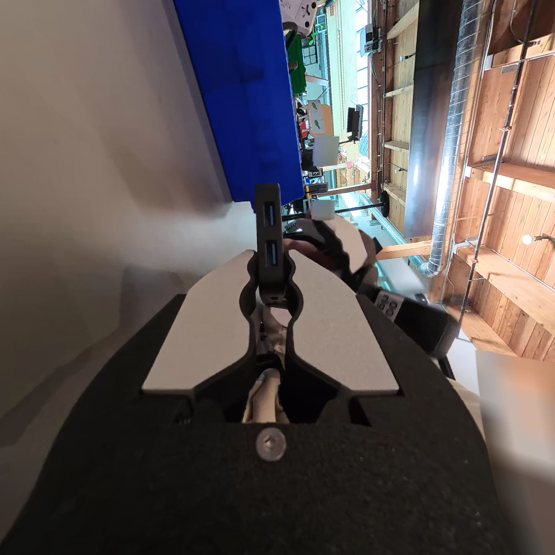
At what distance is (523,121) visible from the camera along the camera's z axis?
9.951ft

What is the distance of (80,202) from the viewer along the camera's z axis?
11.7cm

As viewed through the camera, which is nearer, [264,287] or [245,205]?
[264,287]

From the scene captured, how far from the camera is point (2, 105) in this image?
3.51 inches

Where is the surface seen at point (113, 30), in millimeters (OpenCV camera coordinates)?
(-104, -156, 151)

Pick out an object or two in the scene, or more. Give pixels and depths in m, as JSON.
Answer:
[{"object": "pale table", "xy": [75, 136], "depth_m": 0.118}, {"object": "black switch", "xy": [268, 219], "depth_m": 0.129}, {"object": "blue bin", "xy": [241, 88], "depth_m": 0.268}]

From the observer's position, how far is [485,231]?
157.05 inches

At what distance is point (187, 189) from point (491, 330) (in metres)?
5.30

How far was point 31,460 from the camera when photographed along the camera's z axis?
0.288 feet

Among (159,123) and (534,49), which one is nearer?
(159,123)

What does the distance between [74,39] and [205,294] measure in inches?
5.97

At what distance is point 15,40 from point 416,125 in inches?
184.74

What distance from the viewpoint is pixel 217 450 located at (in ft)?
0.16

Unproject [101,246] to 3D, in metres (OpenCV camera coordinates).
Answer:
(-0.091, -0.017, 0.126)

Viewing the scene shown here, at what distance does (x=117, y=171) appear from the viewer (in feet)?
0.47

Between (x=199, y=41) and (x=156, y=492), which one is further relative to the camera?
(x=199, y=41)

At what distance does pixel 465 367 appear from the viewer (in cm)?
376.7

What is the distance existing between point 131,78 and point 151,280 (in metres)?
0.14
